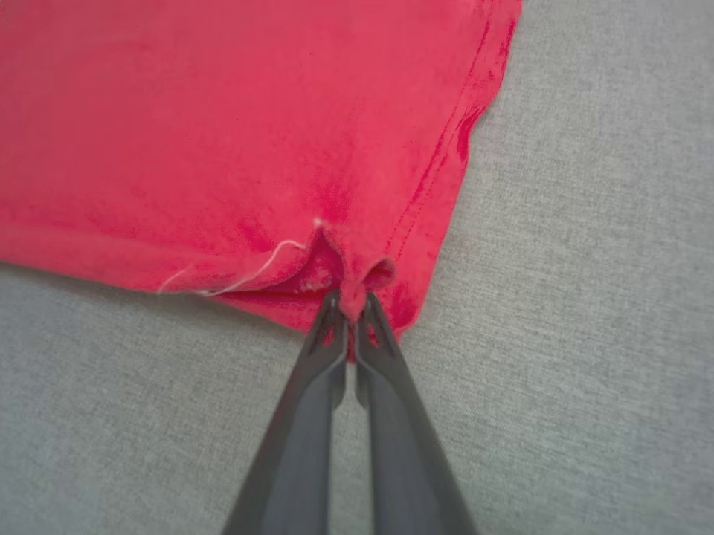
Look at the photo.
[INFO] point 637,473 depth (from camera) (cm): 12
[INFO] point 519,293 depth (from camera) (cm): 15
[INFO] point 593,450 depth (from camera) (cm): 12
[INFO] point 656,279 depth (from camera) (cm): 14
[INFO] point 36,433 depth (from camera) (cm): 15
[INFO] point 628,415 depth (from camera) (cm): 13
